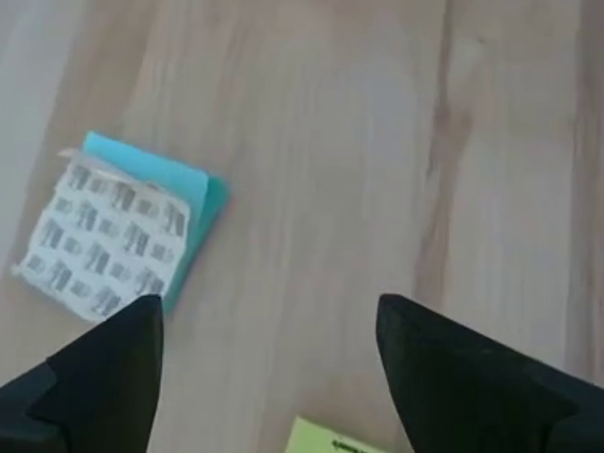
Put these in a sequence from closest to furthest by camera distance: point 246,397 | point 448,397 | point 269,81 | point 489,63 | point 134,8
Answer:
1. point 448,397
2. point 246,397
3. point 489,63
4. point 269,81
5. point 134,8

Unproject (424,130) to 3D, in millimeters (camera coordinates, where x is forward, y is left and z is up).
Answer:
(211, -47, 37)

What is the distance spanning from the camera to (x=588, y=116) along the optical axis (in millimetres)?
200

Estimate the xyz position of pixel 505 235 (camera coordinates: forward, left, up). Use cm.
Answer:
(19.3, -7.0, -0.3)

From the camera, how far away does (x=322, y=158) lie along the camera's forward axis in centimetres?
21.7

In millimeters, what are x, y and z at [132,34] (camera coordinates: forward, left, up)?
(261, 88, 100)

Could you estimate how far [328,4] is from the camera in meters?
0.239

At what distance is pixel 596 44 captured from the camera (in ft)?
0.679

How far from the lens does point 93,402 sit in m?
0.064

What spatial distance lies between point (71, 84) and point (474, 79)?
0.195 m

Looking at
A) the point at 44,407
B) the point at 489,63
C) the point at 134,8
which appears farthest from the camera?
the point at 134,8

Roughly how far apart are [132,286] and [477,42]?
0.170 m

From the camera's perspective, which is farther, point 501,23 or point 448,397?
point 501,23

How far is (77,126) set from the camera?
0.251 meters

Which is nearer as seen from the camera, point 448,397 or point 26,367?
point 448,397

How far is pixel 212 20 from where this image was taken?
0.252m

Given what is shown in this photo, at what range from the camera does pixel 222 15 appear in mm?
251

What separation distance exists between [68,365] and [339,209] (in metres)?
0.149

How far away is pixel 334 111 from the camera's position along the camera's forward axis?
222 mm

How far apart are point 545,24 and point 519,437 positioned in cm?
19.0

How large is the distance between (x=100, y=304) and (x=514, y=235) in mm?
160

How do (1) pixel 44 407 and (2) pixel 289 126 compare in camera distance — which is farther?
(2) pixel 289 126

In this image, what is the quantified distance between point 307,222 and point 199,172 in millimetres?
47
